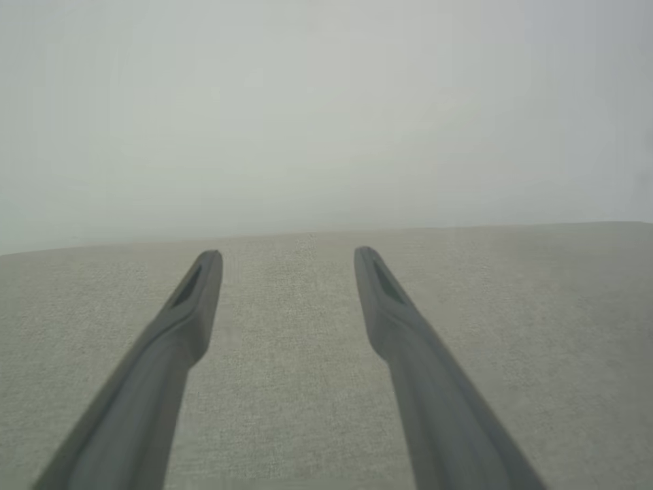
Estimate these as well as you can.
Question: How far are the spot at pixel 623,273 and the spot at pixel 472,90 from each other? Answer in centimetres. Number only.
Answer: 34.7

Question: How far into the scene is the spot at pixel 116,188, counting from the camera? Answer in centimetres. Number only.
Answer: 52.7

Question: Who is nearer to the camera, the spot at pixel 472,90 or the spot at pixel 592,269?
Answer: spot at pixel 592,269

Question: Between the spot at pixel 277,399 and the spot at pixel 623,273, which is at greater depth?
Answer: spot at pixel 623,273

